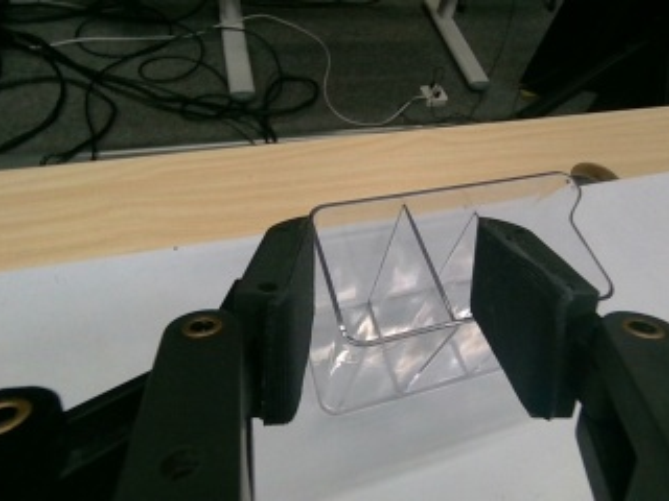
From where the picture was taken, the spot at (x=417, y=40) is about 5.3 feet away.
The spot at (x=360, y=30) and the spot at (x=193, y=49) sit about 1.9 feet from each other.
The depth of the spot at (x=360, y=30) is 5.3 feet.
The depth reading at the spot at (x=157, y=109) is 4.3 feet.
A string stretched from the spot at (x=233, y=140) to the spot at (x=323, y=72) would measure 1.4 feet.
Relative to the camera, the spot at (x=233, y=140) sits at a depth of 4.2 feet.
